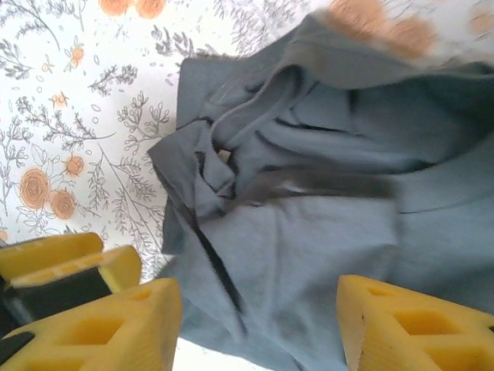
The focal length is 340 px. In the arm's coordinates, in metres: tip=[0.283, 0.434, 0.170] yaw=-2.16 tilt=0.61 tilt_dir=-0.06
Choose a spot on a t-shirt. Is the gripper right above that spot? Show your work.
T-shirt: pixel (321, 242)
Going straight down, the gripper lands at: (316, 239)
Offset right in the picture ≈ 0.002 m
Offset up in the picture ≈ -0.001 m
Picture right, in the arm's axes = (cos(yaw), sin(yaw)) = (cos(-2.16), sin(-2.16)) = (-0.556, -0.831)
Picture up, in the arm's axes = (-sin(yaw), cos(yaw)) = (0.831, -0.556)
Move = offset right × picture right + offset up × picture up = 0.002 × (-0.556, -0.831) + (-0.001) × (0.831, -0.556) = (-0.002, -0.001) m
Target = tip + move = (0.283, 0.434) + (-0.002, -0.001) = (0.281, 0.433) m
Distance to move = √((-0.002)² + (-0.001)²) = 0.002 m
Lined up (within 0.02 m)? 0.002 < 0.02, so yes
